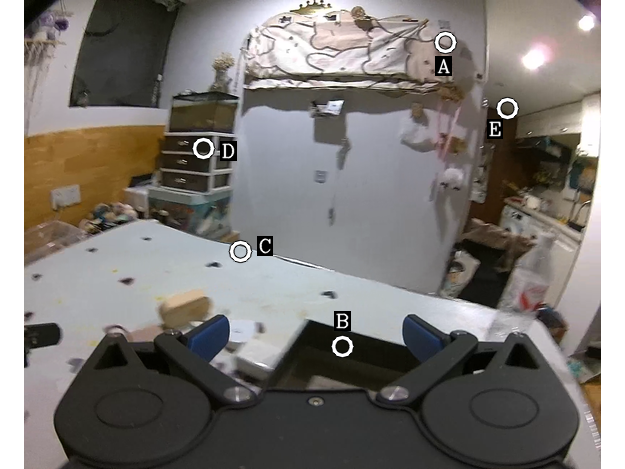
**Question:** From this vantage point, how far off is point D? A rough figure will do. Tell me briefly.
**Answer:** About 106cm.

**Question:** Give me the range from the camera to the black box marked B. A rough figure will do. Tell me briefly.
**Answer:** Depth: 32cm.

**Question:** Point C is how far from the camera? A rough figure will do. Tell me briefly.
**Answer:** Maybe 63cm.

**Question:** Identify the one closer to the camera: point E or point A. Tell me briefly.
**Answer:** That would be point A.

